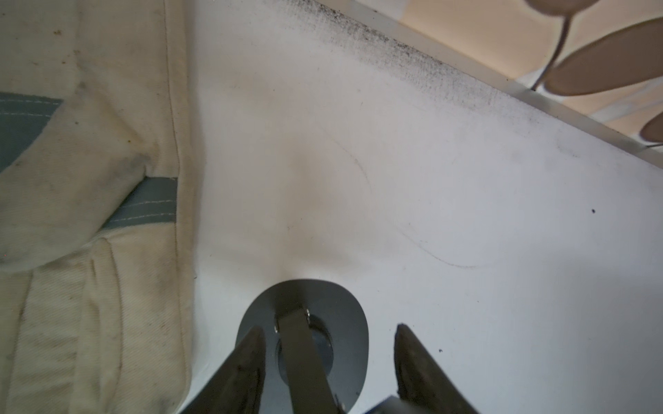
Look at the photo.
**Question:** What depth would a depth sensor at the camera report for the empty grey stand at 347,323? Answer in centimeters.
**Answer:** ~14.6 centimeters

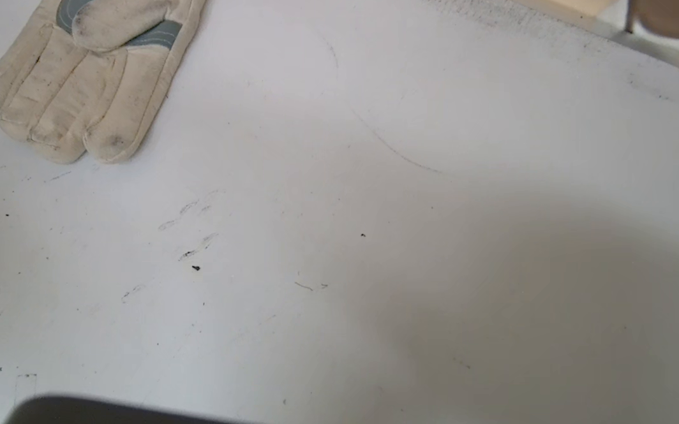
**Question:** What depth would a depth sensor at the camera report for the surface at 376,15? Answer in centimeters.
**Answer:** ~33.5 centimeters

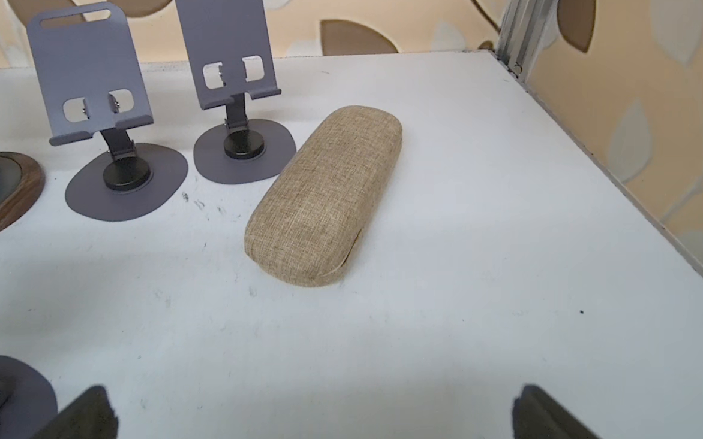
**Question:** What depth would a depth sensor at the camera report for the surface at 132,404? Answer in centimeters.
**Answer:** ~18.9 centimeters

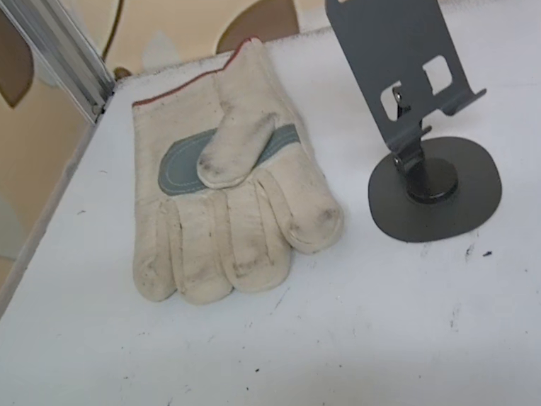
**Question:** What depth would a depth sensor at the camera report for the work glove at 225,191? Answer in centimeters.
**Answer:** ~33.6 centimeters

